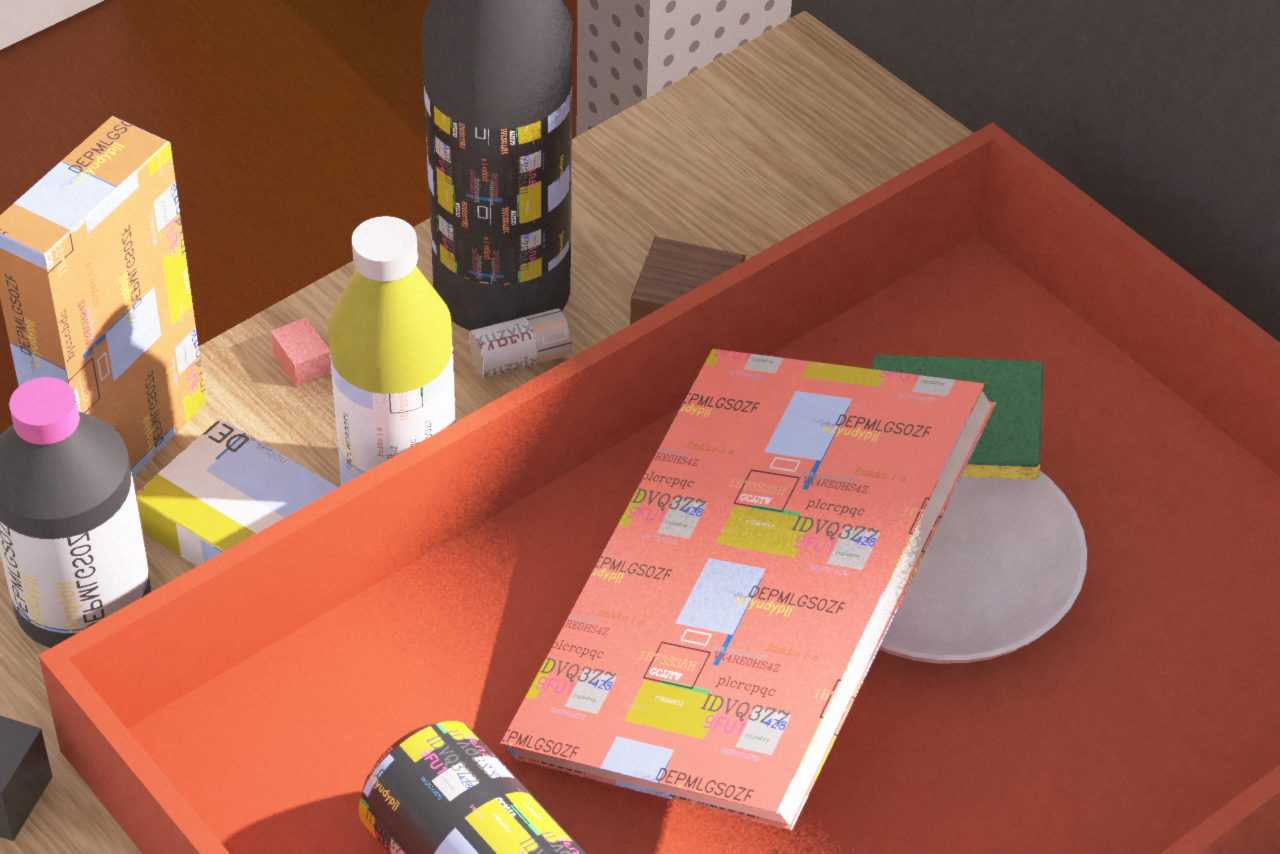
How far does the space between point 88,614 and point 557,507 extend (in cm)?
24.4

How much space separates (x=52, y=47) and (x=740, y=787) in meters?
1.863

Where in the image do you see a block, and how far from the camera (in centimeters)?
[301, 352], 146.0 centimeters

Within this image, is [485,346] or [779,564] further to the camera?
[485,346]

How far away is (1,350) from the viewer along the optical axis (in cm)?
257.3

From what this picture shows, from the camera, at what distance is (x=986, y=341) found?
149.8 cm

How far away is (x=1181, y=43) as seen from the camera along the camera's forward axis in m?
1.441

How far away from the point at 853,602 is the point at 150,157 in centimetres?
39.6

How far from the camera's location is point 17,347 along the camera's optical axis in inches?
52.47

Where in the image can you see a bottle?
[388, 351]

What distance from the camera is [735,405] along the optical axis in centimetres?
135.7

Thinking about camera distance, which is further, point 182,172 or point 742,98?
point 182,172

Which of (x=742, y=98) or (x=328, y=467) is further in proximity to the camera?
(x=742, y=98)

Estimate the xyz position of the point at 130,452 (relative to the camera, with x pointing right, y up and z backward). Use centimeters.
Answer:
(-26.1, -1.3, -140.8)

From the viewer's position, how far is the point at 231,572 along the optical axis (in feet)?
4.231

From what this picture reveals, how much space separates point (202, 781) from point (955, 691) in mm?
364

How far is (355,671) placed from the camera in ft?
4.388

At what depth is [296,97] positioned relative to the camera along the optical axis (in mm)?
2822

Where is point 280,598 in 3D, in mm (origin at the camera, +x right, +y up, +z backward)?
(-174, -83, -1328)
